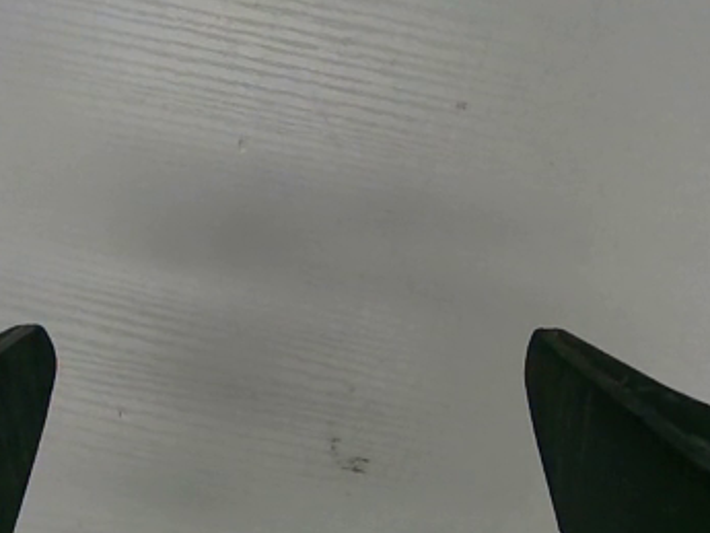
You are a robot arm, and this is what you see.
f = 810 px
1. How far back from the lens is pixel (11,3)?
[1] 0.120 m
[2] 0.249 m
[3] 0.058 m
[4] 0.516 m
2
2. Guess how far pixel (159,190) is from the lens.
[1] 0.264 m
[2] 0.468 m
1
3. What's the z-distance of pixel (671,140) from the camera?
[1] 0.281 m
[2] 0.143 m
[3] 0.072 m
1
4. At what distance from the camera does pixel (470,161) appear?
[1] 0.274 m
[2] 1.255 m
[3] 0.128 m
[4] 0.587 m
1
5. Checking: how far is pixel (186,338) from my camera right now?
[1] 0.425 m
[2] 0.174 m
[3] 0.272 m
3
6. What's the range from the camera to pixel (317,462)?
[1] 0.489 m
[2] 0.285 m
2
